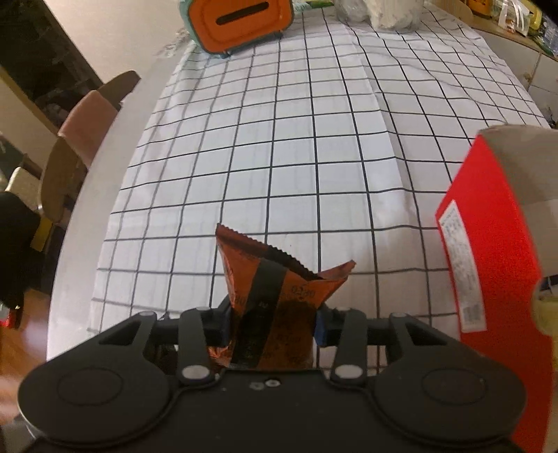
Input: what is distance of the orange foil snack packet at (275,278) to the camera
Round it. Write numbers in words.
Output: Eleven centimetres
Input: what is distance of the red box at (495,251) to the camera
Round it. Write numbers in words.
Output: Eleven centimetres
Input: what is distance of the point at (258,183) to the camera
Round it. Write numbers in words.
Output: Twenty-six centimetres
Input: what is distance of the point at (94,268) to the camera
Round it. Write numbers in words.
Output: Twenty-seven centimetres
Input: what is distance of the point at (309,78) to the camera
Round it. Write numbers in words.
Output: Thirty-two centimetres
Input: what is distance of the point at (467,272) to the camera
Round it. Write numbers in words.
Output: Fifteen centimetres
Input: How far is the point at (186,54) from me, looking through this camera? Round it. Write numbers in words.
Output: Forty-three centimetres
